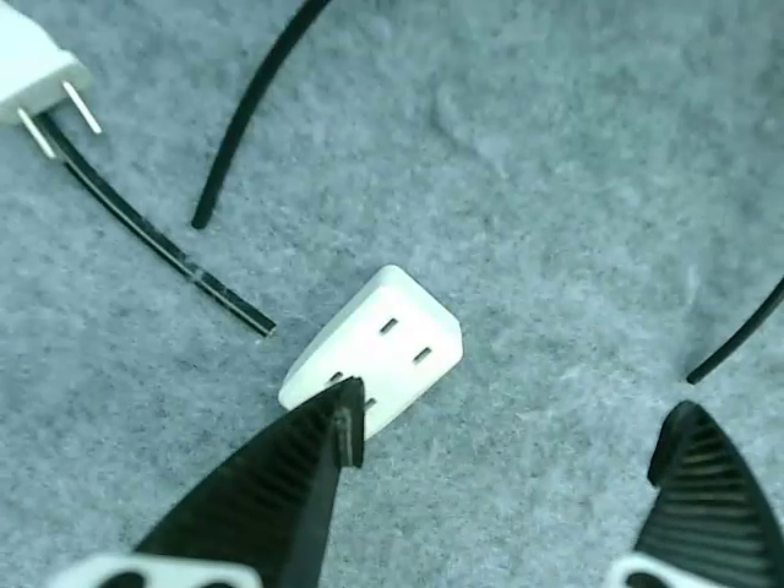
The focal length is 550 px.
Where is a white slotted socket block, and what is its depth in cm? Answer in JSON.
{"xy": [380, 343], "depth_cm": 14.5}
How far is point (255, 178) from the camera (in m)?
0.149
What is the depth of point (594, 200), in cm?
15.1
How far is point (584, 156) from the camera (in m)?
0.147
